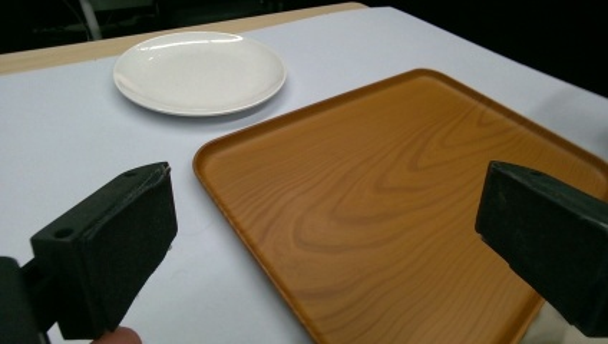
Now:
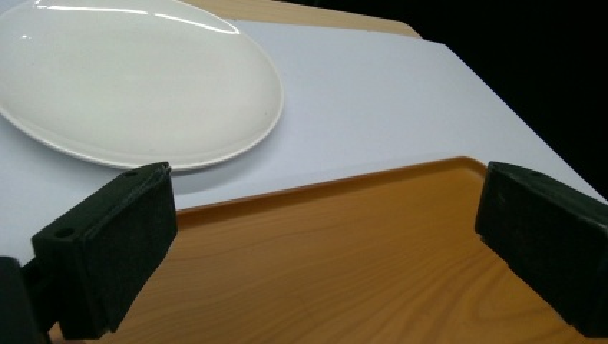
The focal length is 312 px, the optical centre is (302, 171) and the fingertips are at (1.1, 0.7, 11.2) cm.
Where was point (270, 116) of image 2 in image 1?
[280, 78]
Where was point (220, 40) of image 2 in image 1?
[233, 46]
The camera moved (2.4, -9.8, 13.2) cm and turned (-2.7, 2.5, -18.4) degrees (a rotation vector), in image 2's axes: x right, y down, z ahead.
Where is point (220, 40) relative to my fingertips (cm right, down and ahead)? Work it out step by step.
Match in image 1: (233, 46)
Lens distortion: small
Corrected for the turn = (233, 46) rotated by (2.7, -2.5, 18.4) degrees = (264, 10)
Parallax in x = 264 - 220 = 44 px
Pixels from centre = 264 - 302 = -38 px
Depth = (focal length * move right - pixels from centre * move ahead) / parallax = (312 * 2.4 - (-38) * 13.2) / 44 = (748.8 - (-501.6)) / 44 = 1250.4 / 44 = 28.4 cm
Right of the camera ~ -7.6 cm
Down from the camera ~ -12.0 cm
Offset = (right, down, depth) - fingertips = (-7.6, -12.0, 28.4) - (1.1, 0.7, 11.2) = (-8.7, -12.7, 17.2) cm
If I closed now, would that point be between the fingertips? no
